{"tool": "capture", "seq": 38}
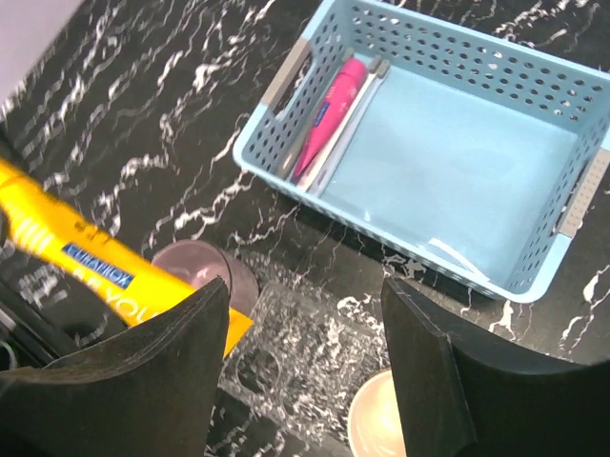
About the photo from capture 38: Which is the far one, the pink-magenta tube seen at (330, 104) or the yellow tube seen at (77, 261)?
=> the pink-magenta tube
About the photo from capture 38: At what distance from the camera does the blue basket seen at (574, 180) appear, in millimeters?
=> 355 millimetres
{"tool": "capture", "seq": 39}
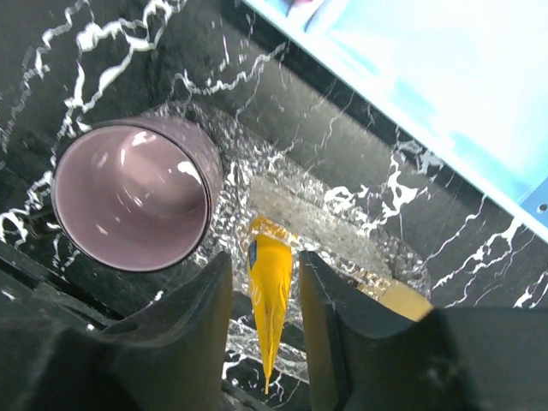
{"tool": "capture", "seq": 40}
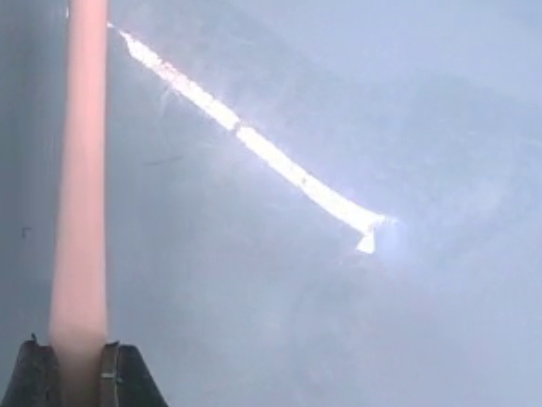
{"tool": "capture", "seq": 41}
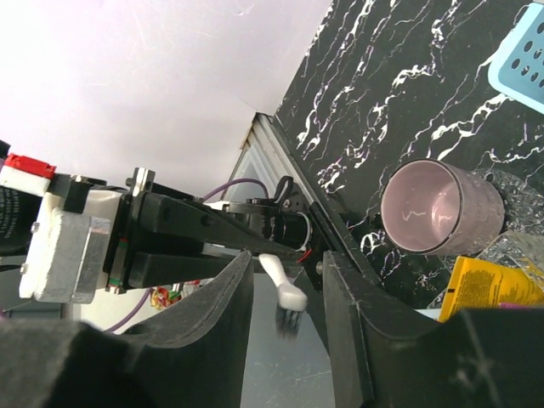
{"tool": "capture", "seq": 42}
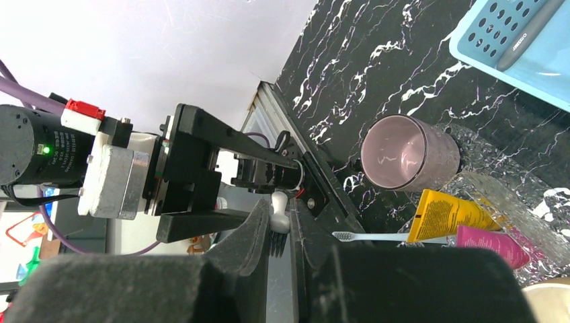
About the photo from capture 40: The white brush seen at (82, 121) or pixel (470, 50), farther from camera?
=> pixel (470, 50)
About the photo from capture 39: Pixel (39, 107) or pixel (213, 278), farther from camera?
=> pixel (39, 107)
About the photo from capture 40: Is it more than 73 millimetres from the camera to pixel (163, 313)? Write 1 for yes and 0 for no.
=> 1
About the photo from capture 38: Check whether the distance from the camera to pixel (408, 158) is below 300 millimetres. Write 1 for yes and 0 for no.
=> 0
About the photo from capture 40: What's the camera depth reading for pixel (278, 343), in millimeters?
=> 186 millimetres
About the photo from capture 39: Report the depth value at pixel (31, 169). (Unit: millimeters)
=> 291 millimetres
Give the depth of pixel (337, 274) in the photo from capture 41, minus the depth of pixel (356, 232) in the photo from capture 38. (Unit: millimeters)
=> -324 millimetres
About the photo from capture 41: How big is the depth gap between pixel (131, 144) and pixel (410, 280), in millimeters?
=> 332 millimetres
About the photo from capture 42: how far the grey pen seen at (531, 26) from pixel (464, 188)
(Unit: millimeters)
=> 195 millimetres
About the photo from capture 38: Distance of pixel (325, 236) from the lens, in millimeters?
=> 444 millimetres
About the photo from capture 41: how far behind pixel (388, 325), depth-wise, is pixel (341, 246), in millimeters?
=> 476 millimetres
